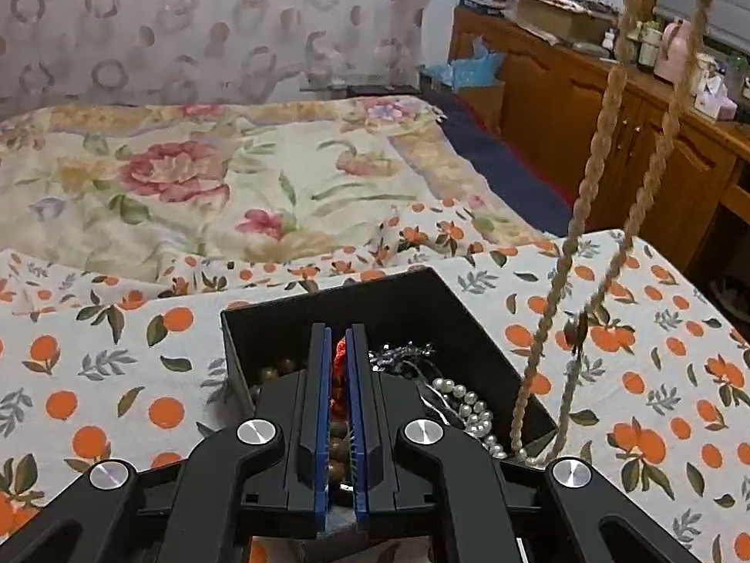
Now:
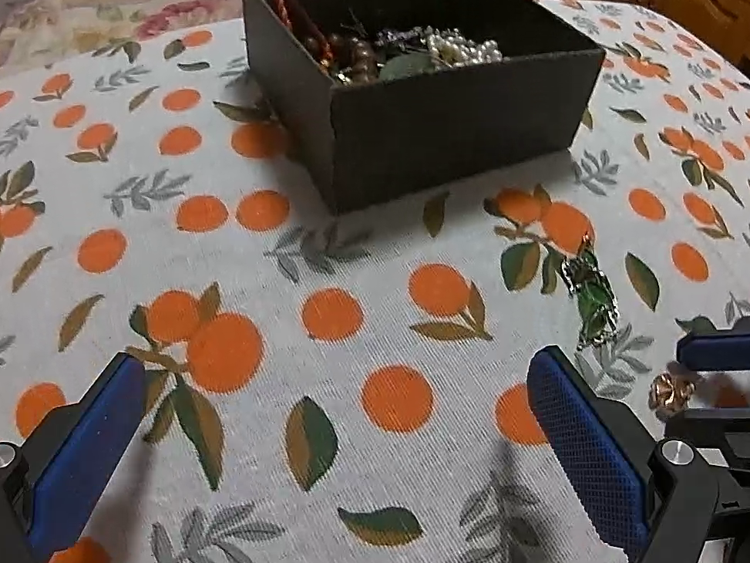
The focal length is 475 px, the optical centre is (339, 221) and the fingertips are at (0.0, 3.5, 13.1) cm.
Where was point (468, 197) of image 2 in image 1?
[414, 549]
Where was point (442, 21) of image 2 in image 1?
[419, 335]
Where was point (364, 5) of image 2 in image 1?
[340, 329]
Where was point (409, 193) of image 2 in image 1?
[366, 548]
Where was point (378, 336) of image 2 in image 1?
out of view
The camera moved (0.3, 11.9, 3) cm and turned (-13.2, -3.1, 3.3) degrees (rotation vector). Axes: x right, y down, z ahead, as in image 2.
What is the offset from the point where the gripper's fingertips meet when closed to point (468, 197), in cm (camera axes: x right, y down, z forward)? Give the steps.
Same point in image 1: (414, 549)
Lens distortion: too large to triangulate
Depth ≈ 18.8 cm
Right of the camera = (x − centre x) × depth ÷ focal length = (468 − 339) × 18.8 ÷ 475 = 5.1 cm
Down from the camera = (y − centre y) × depth ÷ focal length = (197 − 221) × 18.8 ÷ 475 = -0.9 cm
Offset = (right, down, depth) − fingertips = (5.1, -0.9, 18.8) − (0.0, 3.5, 13.1) = (5.1, -4.4, 5.7) cm
Between the fingers? no
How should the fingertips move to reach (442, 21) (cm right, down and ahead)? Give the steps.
Same point in image 1: (419, 335)
Lens distortion: too large to triangulate
Depth ≈ 26.6 cm
Right of the camera ≈ 6.3 cm
Down from the camera ≈ -12.2 cm
Offset = (right, down, depth) − fingertips = (6.3, -12.2, 26.6) − (0.0, 3.5, 13.1) = (6.3, -15.7, 13.5) cm
Between the fingers? no
